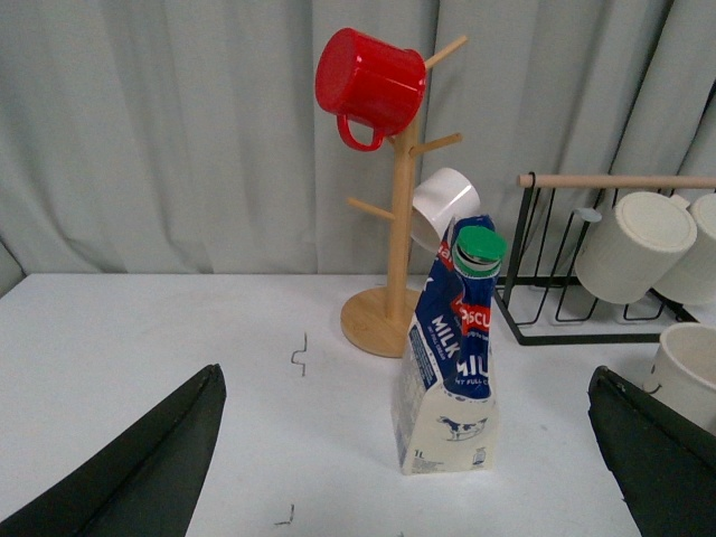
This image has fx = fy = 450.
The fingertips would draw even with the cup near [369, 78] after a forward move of 29.5 cm.
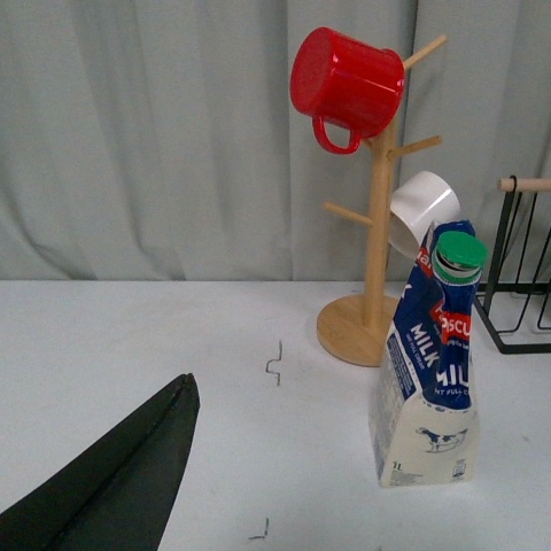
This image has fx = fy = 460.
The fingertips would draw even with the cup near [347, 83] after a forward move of 29.4 cm.
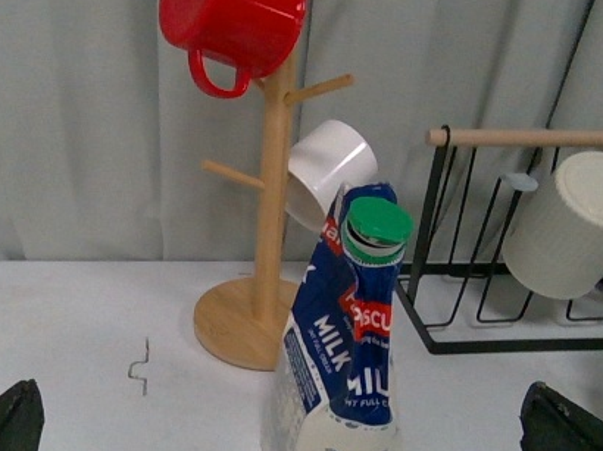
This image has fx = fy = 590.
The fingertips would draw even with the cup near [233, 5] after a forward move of 29.3 cm.
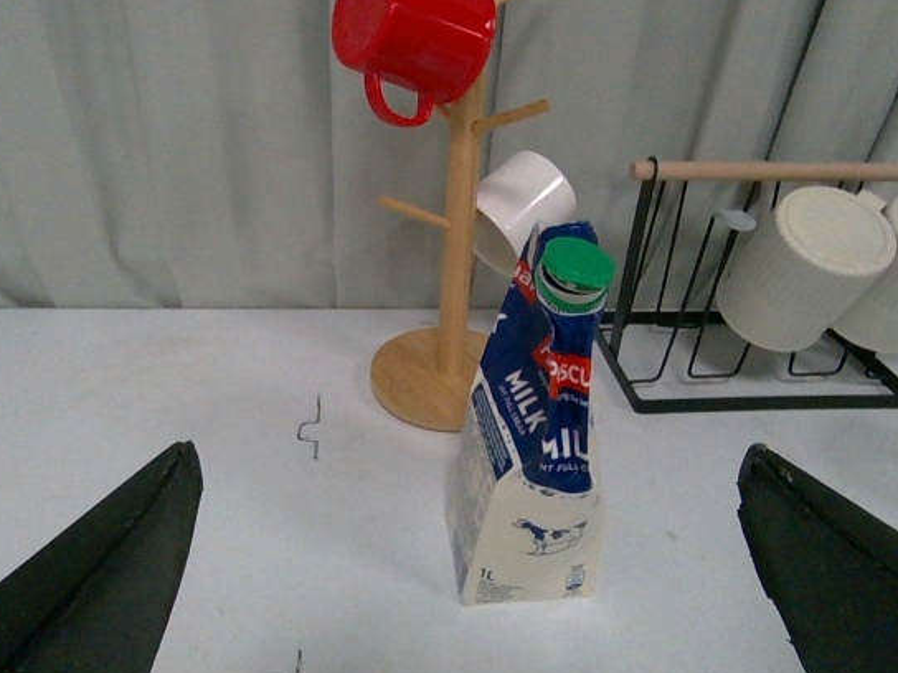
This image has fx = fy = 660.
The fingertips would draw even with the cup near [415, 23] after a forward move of 29.5 cm.
